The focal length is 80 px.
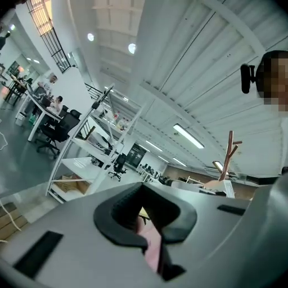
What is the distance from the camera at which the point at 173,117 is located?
247.7cm

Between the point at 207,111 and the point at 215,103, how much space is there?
0.305 m

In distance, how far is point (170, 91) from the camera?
1.732 metres

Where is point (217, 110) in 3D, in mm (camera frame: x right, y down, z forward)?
(1597, -718, 1434)

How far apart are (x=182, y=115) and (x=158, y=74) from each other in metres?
1.111

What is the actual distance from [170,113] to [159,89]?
32.67 inches

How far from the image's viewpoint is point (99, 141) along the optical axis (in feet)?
5.113

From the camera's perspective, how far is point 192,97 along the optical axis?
156.5 cm

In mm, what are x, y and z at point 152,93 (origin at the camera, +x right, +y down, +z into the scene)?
(209, -1195, 1842)

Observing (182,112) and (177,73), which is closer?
(177,73)

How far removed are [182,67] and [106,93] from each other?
1.353m

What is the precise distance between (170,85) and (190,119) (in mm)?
1004

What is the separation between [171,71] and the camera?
1.284 meters

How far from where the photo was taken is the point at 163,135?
388.7cm

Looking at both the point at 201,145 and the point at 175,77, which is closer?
the point at 175,77

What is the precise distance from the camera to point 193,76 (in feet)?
3.755

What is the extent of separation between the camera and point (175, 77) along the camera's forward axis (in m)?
1.354

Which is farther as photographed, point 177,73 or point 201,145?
point 201,145

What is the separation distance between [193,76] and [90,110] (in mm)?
1774

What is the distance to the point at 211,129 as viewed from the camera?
2039 millimetres

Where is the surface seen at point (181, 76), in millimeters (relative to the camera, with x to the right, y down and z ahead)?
(710, -1267, 1286)
